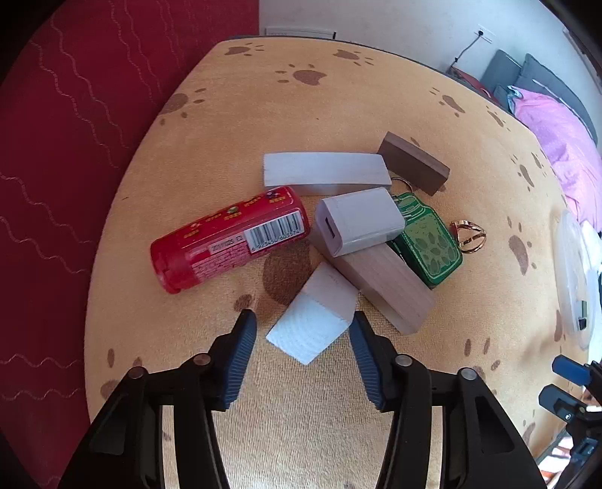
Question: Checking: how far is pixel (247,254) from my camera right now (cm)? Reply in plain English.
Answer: The camera sees pixel (247,254) at a depth of 12.2 cm.

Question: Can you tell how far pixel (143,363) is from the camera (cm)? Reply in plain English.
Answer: From the lens, pixel (143,363) is about 11.3 cm away.

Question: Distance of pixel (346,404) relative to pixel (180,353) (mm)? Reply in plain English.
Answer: The segment joining pixel (180,353) and pixel (346,404) has a length of 106 mm.

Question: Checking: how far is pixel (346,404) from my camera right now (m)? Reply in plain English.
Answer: Relative to the camera, pixel (346,404) sits at a depth of 0.118 m.

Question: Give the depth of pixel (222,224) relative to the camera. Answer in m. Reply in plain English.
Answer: Relative to the camera, pixel (222,224) sits at a depth of 0.117 m.

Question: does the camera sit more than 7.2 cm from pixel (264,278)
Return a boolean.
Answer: True

